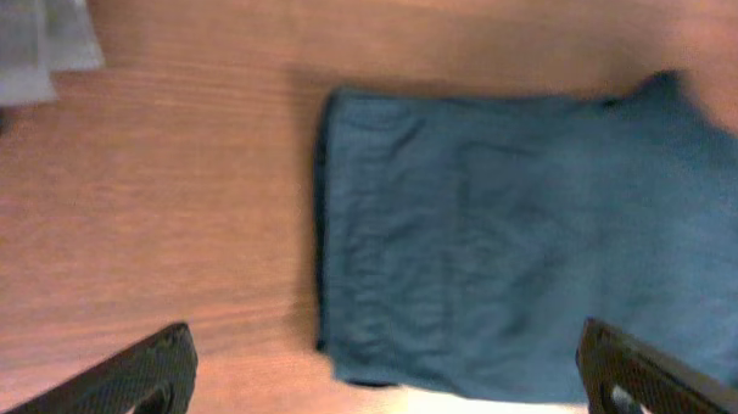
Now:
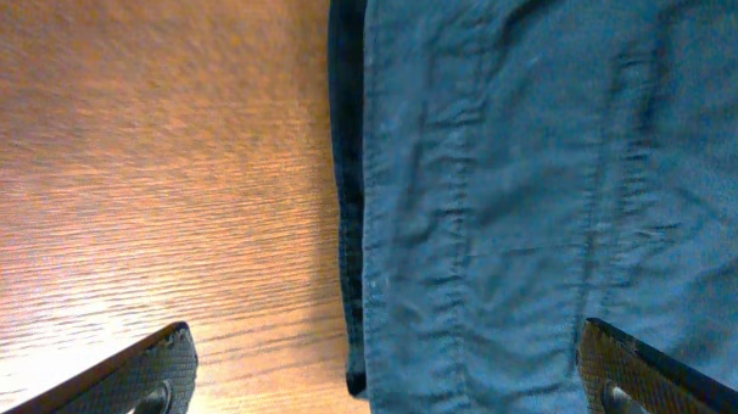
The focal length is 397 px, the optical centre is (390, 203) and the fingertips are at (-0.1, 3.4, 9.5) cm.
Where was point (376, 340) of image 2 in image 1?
[333, 308]
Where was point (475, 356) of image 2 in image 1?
[388, 319]
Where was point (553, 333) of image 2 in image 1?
[433, 311]
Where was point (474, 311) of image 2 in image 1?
[386, 292]
